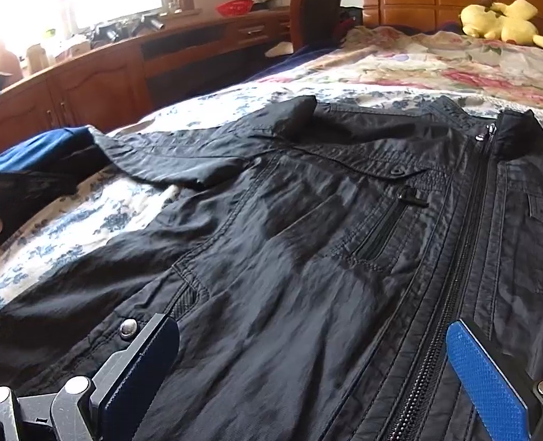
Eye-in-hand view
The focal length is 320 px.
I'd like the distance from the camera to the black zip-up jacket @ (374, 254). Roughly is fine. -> around 21 centimetres
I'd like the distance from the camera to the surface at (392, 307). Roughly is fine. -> around 16 centimetres
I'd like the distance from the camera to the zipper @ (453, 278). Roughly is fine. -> around 18 centimetres
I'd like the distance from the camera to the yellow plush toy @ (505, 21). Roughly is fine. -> around 97 centimetres
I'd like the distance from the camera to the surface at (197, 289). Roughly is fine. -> around 20 centimetres
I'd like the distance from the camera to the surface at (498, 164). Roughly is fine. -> around 29 centimetres
